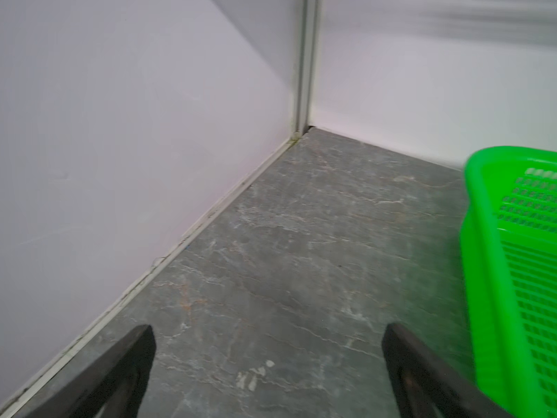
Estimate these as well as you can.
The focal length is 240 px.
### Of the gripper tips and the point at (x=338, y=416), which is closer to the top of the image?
The gripper tips are closer to the top edge than the point at (x=338, y=416).

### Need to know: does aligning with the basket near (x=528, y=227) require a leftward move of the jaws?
no

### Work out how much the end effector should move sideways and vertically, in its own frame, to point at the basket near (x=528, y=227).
Move 0.331 m right and 0.065 m down.

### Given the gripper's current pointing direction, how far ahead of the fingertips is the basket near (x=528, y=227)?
Still 0.183 m.

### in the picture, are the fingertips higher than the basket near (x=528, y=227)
No.

